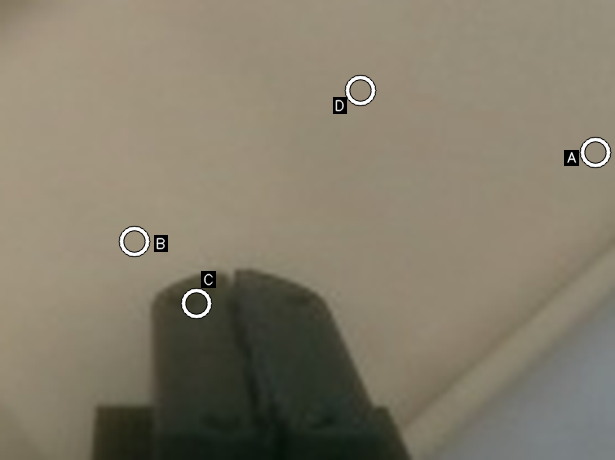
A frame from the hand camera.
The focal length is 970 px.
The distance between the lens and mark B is twelve centimetres.
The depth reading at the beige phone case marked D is thirteen centimetres.
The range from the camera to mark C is nine centimetres.
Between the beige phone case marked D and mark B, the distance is four centimetres.
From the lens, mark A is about fourteen centimetres away.
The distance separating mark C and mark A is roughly seven centimetres.
